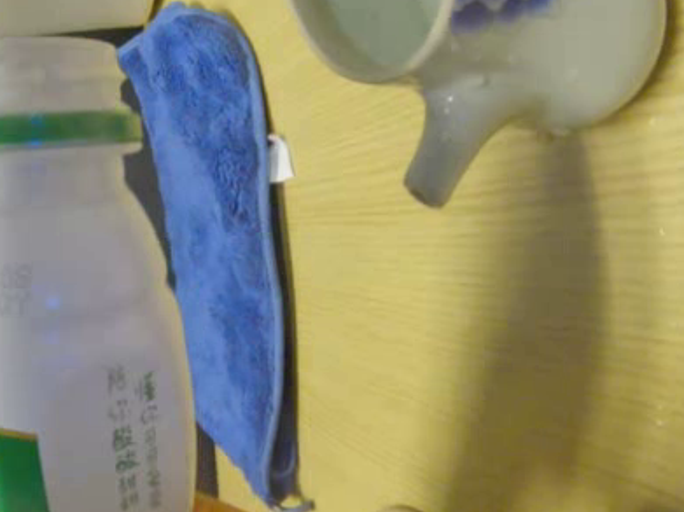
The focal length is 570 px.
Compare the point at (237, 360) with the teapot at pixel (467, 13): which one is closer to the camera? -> The closer one is the teapot at pixel (467, 13).
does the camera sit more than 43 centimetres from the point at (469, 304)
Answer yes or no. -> no
